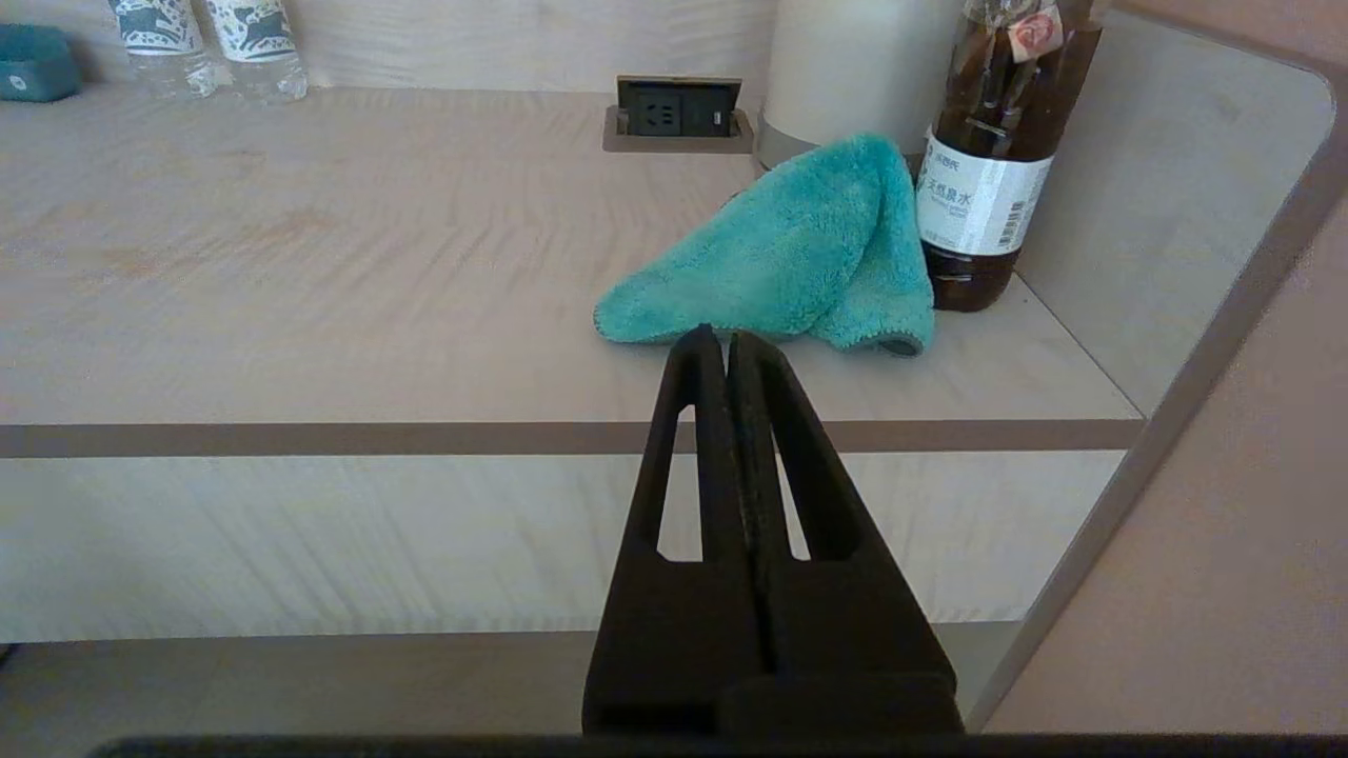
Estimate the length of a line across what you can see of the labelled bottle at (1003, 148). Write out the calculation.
Actual size ≈ 5.6 cm
Endpoints: (932, 128), (1051, 162)
Size in pixels = sqrt((1051 - 932)^2 + (162 - 128)^2) = 124 px
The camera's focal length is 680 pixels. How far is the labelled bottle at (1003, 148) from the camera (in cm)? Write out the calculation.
Distance from the camera = focal length * actual size / size in pixels = 680 * 5.6 / 124 = 30.7 cm
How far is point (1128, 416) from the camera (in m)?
0.31
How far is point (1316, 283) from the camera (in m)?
0.25
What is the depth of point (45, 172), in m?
0.48
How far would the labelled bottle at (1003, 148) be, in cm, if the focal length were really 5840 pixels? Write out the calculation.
Distance from the camera = focal length * actual size / size in pixels = 5840 * 5.6 / 124 = 263.7 cm
